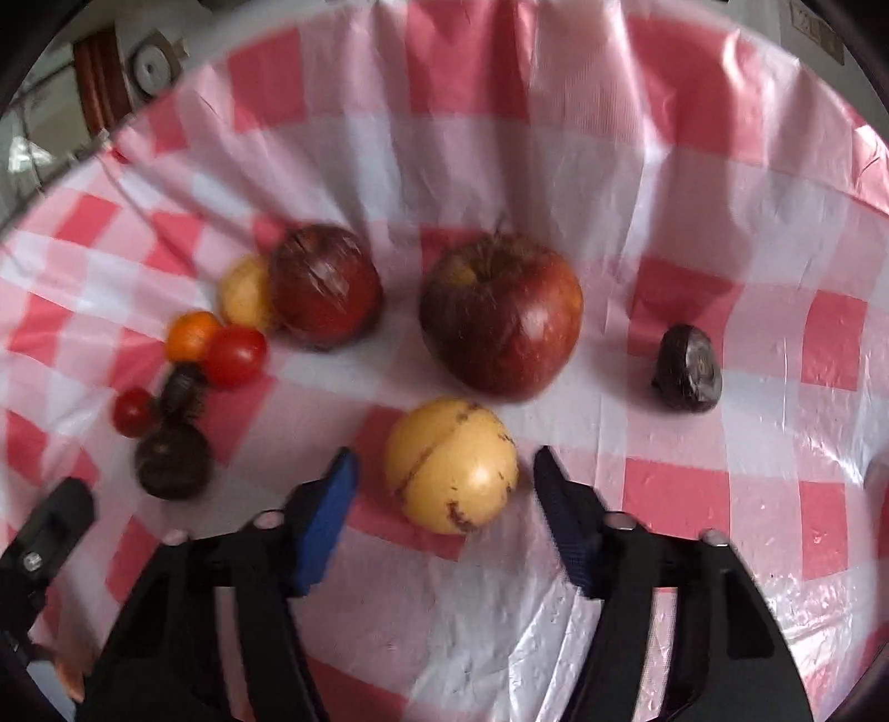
Input: Suppose the image is rotated so its right edge becomes the top edge. Would the yellow striped fruit at (452,465) be above or below the dark passion fruit at (688,368)?
Output: below
Input: Counting pixel columns from the left edge, does the dark passion fruit at (688,368) sit in a lower-numbered column than the yellow striped fruit at (452,465)?
Output: no
Input: Suppose the gripper picks items starting from the bottom of the frame and working up. Which of the red apple at (502,315) or the yellow striped fruit at (452,465) does it pick second?
Output: the red apple
Input: With scissors working down from the picture's top, which of the yellow striped fruit at (452,465) or the red apple at (502,315) do they reach first?
Output: the red apple
